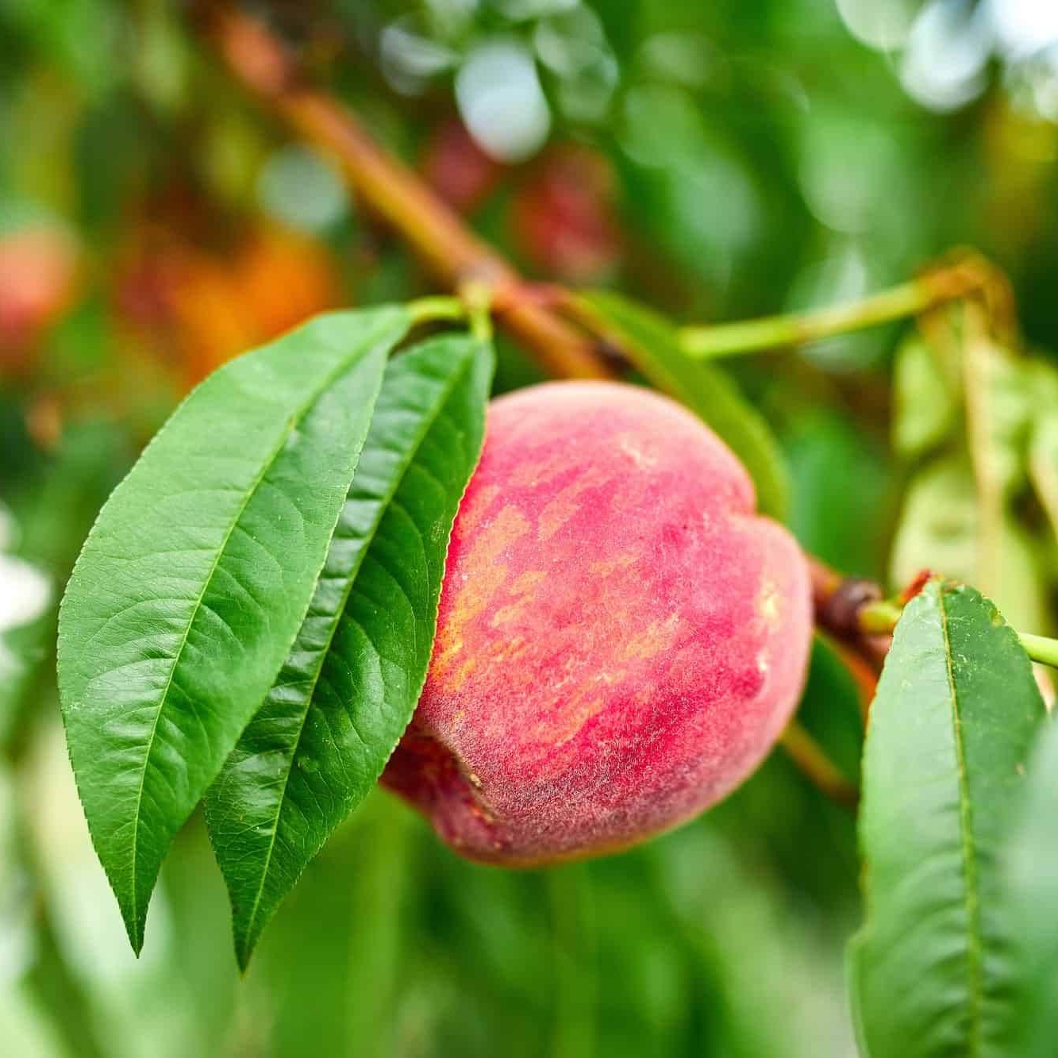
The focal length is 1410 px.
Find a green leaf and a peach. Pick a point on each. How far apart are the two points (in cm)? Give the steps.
Green leaf: at (205, 580), depth ≈ 17.7 cm
Peach: at (600, 629), depth ≈ 19.1 cm
Offset in the image plane ≈ 5.0 cm
Depth offset = 19.1 − 17.7 = 1.4 cm
Straight-line distance = √(offset in the image plane² + depth offset²) = √(5.0² + 1.4²) = 5.2 cm
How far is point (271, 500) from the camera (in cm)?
18.3
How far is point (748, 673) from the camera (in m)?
0.20
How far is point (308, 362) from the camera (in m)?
0.20
